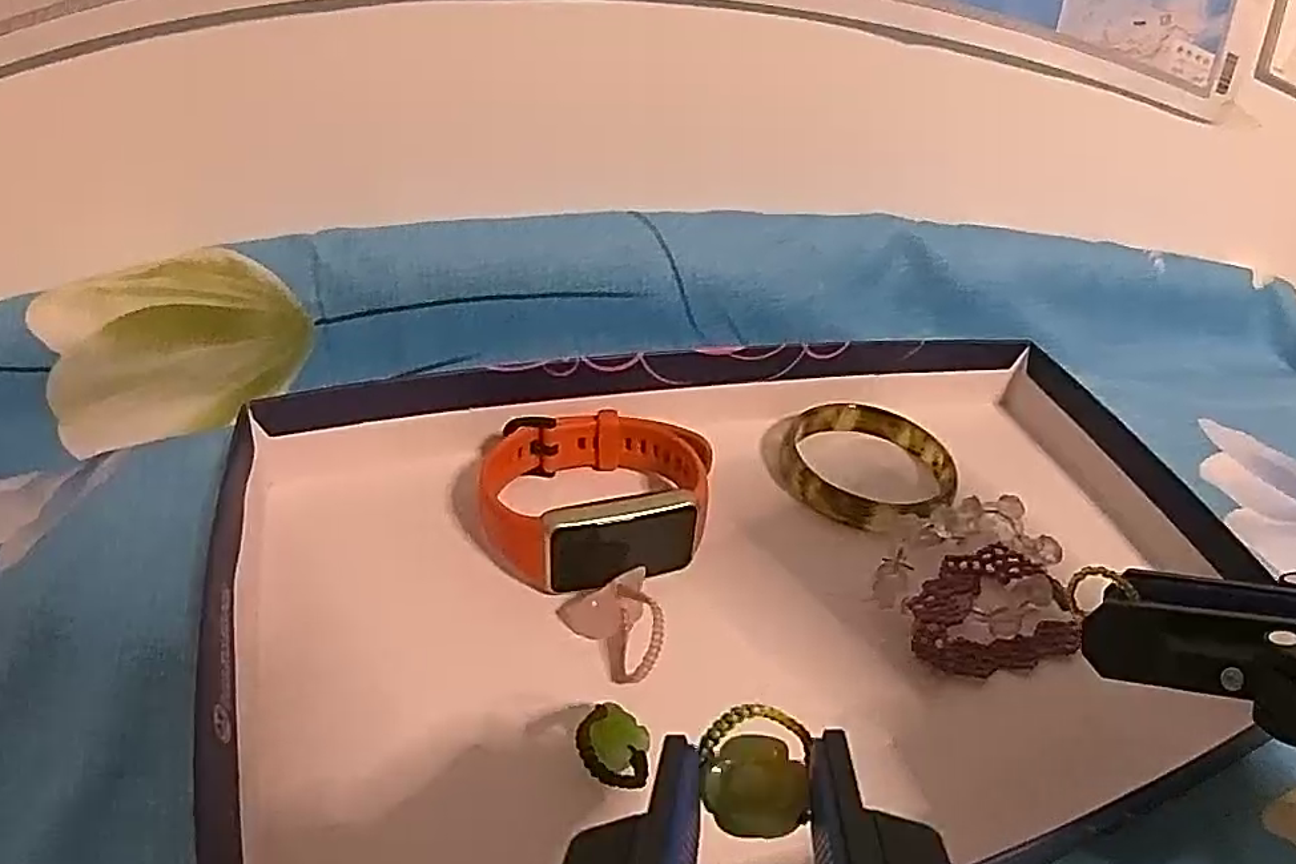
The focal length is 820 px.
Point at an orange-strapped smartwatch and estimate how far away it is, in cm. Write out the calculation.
Location: (575, 549)
Edge pixels: (481, 511), (707, 490)
Size in pixels = sqrt((707 - 481)**2 + (511 - 490)**2) = 227 px
Actual size ~ 6.1 cm
Depth = focal length * actual size / size in pixels = 820 * 6.1 / 227 = 22.0 cm
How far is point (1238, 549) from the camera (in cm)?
24.3
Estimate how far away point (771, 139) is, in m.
0.323
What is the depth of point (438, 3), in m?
0.233
